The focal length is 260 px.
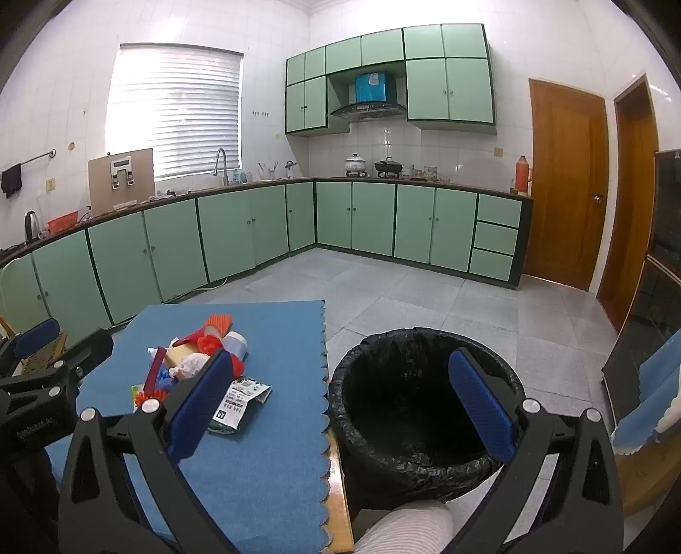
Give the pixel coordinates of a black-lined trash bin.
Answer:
[422, 401]

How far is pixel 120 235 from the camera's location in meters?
1.185

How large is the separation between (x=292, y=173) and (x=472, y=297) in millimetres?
2406

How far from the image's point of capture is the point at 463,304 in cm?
165.6

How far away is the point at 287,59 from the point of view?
2284 mm

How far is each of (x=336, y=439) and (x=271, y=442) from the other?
92mm

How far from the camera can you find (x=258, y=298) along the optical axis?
178.7cm

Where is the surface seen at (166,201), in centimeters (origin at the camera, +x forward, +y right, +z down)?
(141.5, -119.0, -51.9)

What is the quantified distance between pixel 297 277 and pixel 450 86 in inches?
82.69

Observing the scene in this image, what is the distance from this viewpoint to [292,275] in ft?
7.085

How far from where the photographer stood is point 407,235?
2.238 meters

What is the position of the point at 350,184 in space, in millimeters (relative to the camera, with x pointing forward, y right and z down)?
(2392, 74, -895)

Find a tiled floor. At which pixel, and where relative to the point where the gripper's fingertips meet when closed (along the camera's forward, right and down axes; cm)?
(404, 294), offset (168.1, 44.2, 7.9)

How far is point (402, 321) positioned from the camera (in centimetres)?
149.6

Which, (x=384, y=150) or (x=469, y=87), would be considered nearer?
(x=469, y=87)

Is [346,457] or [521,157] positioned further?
[521,157]

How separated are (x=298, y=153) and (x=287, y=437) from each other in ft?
10.541

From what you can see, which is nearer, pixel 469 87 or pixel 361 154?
pixel 469 87

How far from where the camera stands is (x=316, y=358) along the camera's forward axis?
0.479 m
